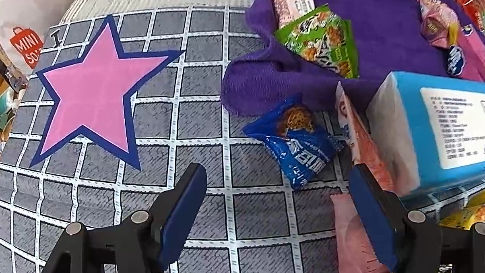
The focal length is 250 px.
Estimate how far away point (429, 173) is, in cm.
13.0
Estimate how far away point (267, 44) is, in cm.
18.9
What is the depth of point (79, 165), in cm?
14.9
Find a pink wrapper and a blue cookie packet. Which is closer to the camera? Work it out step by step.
Pink wrapper: at (356, 249), depth: about 13.0 cm
Blue cookie packet: at (302, 141), depth: about 17.3 cm
Depths: 13.0 < 17.3
Closer to the camera: pink wrapper
